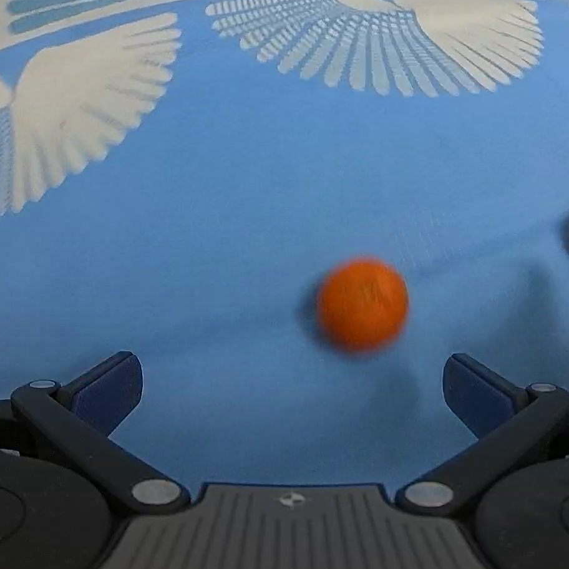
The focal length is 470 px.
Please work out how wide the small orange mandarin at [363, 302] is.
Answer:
Roughly 35 mm.
